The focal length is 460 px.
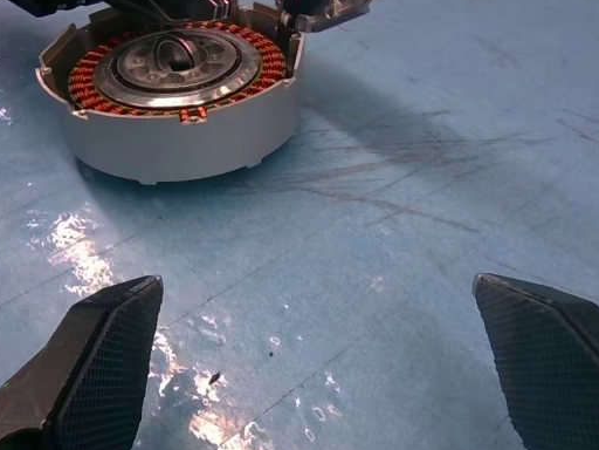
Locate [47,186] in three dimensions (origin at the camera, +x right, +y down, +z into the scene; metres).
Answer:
(-0.094, -0.014, 0.166)

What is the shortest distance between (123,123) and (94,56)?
55 mm

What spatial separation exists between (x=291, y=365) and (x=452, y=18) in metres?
0.229

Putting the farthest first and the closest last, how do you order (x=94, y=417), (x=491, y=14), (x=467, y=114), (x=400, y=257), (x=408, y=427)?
(x=491, y=14) → (x=467, y=114) → (x=400, y=257) → (x=408, y=427) → (x=94, y=417)

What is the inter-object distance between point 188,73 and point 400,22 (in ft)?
0.485

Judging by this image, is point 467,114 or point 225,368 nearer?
point 225,368

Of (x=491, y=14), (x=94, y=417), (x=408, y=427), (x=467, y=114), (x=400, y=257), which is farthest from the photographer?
(x=491, y=14)

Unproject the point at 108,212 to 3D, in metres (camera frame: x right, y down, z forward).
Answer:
(-0.067, -0.004, 0.158)

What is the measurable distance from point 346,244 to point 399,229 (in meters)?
0.019

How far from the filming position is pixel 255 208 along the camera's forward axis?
162 millimetres

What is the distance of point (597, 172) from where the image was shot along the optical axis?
0.181m

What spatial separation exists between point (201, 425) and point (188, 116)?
9.2 centimetres

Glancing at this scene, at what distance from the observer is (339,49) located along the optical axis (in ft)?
0.778

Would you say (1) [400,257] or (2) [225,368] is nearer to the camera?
(2) [225,368]

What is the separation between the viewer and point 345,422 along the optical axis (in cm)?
11.4

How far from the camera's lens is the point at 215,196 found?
0.165m

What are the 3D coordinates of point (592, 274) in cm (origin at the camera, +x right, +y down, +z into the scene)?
(9.1, 1.6, 14.8)

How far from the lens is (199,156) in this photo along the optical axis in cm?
15.0

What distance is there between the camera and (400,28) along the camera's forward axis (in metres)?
0.256

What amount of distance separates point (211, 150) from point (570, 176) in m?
0.133

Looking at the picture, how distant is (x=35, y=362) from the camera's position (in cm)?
6.4

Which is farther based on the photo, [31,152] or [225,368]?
[31,152]

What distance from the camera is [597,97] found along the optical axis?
0.216 metres
